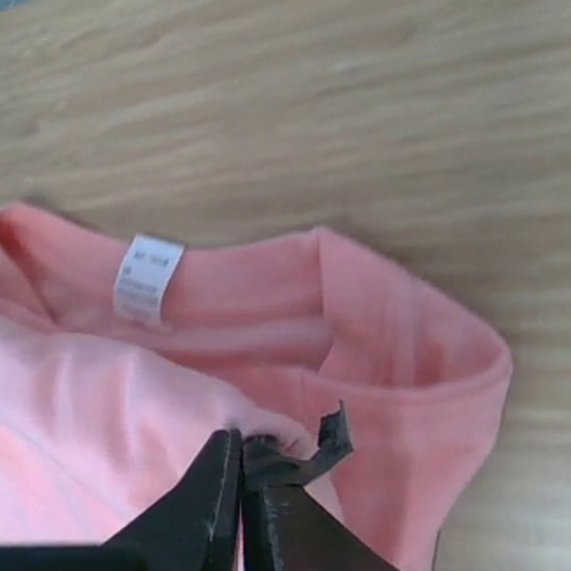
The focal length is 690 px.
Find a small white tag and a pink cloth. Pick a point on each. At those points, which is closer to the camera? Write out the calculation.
Small white tag: pixel (152, 259), depth: about 26.3 cm
Pink cloth: pixel (46, 413), depth: about 20.8 cm
Comparison: 20.8 < 26.3
Answer: pink cloth
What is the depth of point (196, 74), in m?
0.25
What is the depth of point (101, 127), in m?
0.28
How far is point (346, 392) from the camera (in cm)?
21.7
